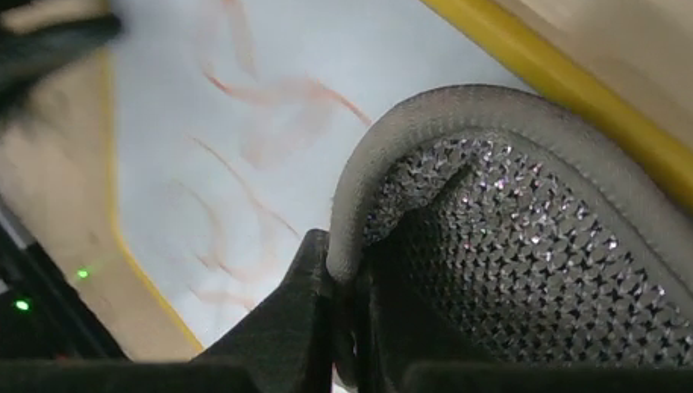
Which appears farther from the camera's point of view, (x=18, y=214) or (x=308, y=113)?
(x=18, y=214)

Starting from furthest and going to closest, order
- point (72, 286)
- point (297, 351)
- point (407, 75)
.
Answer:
point (72, 286)
point (407, 75)
point (297, 351)

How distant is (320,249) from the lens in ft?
0.412

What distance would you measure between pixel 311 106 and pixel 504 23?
5.8 centimetres

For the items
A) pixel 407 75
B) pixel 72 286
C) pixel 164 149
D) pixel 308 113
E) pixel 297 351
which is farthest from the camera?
pixel 72 286

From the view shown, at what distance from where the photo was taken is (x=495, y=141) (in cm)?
9.9

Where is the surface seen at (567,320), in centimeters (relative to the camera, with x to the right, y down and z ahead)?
(3.5, 1.9, 10.3)

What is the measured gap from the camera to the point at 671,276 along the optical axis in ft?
0.299

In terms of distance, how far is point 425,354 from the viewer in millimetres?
79

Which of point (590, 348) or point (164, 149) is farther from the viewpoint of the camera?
point (164, 149)

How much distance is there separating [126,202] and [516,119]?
219 mm

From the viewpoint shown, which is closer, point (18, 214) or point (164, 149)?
point (164, 149)

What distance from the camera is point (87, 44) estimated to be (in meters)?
0.196

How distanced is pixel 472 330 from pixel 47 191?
1.052 ft

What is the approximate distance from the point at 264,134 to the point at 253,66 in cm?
1.9

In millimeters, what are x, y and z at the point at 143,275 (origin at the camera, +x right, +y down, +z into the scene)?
(-94, 36, 308)

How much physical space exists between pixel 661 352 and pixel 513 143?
3.7 cm

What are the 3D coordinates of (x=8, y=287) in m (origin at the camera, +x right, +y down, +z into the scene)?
(-0.252, 0.068, 0.494)

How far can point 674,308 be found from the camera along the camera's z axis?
0.303 ft

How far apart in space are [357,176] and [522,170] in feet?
0.091

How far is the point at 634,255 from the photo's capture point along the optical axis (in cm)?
9.2

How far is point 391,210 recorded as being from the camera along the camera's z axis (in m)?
0.116

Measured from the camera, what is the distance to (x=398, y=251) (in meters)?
0.121
